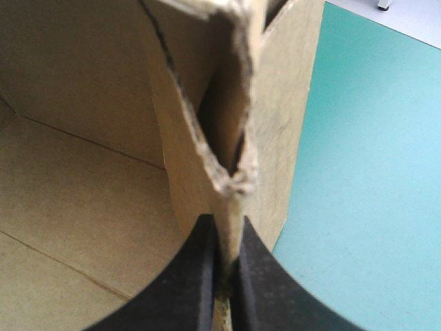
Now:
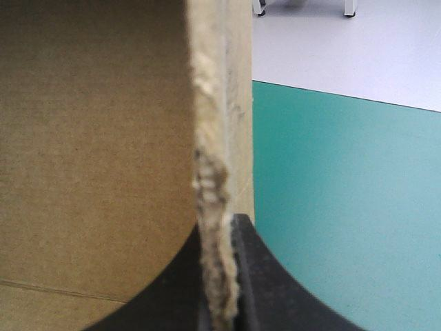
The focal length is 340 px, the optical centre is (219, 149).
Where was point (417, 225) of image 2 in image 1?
[423, 194]
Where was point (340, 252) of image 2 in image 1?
[305, 198]
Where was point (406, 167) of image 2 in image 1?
[427, 121]
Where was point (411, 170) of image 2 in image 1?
[433, 126]
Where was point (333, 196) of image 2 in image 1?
[318, 128]
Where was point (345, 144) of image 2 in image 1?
[356, 72]
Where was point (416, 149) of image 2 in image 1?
out of view
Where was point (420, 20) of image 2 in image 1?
out of view
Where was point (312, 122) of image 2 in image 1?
[321, 36]
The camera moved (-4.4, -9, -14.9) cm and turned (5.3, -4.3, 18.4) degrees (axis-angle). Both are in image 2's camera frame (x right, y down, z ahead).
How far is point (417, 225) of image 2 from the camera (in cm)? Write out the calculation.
Match in image 1: (423, 194)
Lens distortion: small
Corrected for the turn = (423, 194) rotated by (-5.3, 4.3, -18.4) degrees = (470, 154)
Parallax in y = 154 - 225 = -71 px
Pixels from centre = 154 - 149 = 5 px
Depth = (focal length · move down - pixels from centre · move ahead) / parallax = (340 · (-9) - 5 · (-14.9)) / (-71) = (-3060 - (-74.5)) / (-71) = -2985.5 / (-71) = 42.0 cm
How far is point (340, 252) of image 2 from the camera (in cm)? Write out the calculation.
Match in image 1: (305, 198)
Lens distortion: small
Corrected for the turn = (305, 198) rotated by (-5.3, 4.3, -18.4) degrees = (350, 196)
Parallax in y = 196 - 252 = -56 px
Pixels from centre = 196 - 149 = 47 px
Depth = (focal length · move down - pixels from centre · move ahead) / parallax = (340 · (-9) - 47 · (-14.9)) / (-56) = (-3060 - (-700.3)) / (-56) = -2359.7 / (-56) = 42.1 cm
